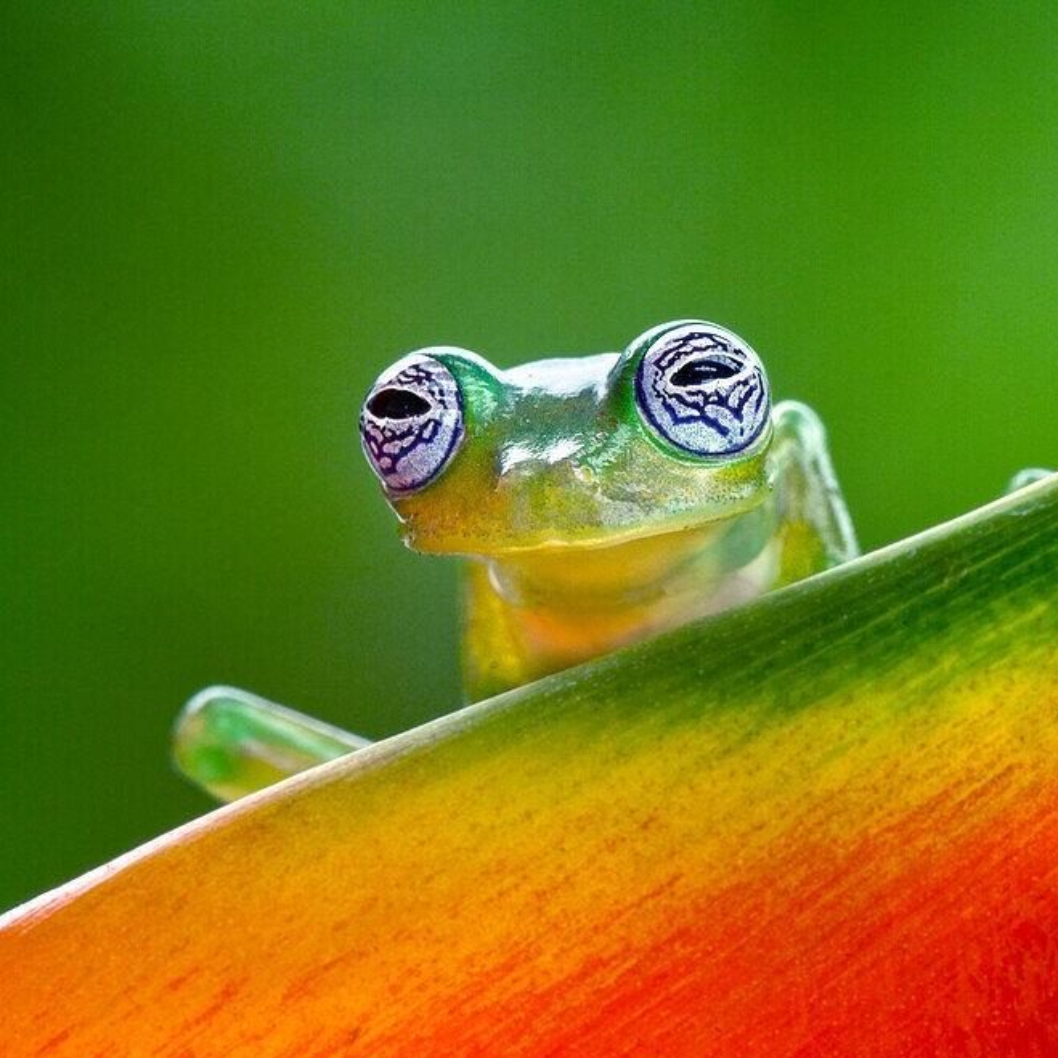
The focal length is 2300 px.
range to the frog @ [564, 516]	5.1 cm
